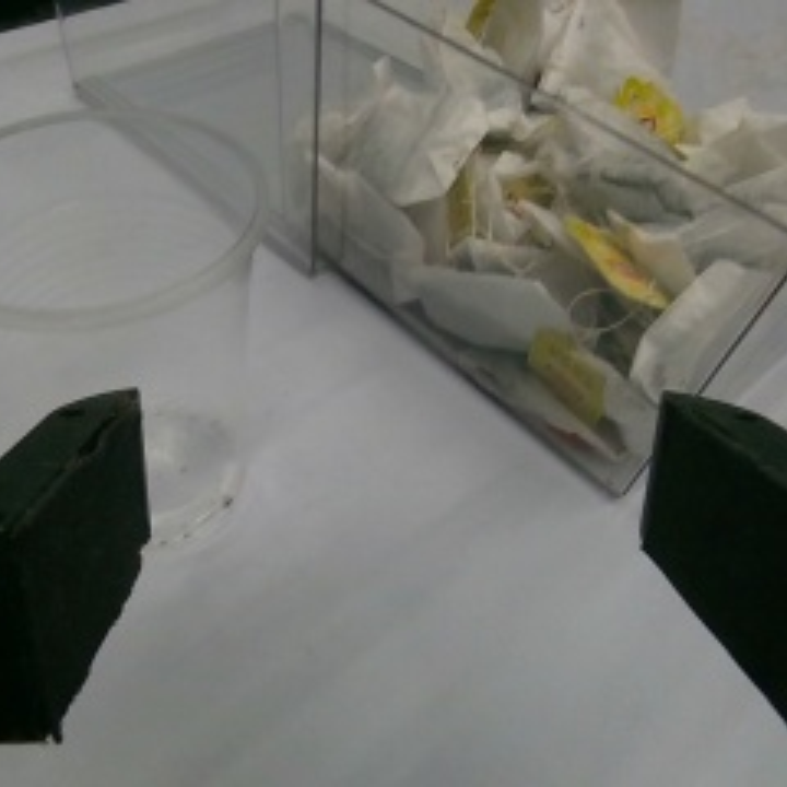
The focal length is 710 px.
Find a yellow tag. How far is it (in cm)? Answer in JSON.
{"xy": [555, 359], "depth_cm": 20.1}
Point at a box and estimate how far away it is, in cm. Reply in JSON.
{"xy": [595, 178], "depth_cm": 20.1}
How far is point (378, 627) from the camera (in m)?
0.182
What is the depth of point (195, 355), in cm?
14.1
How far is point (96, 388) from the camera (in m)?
0.139
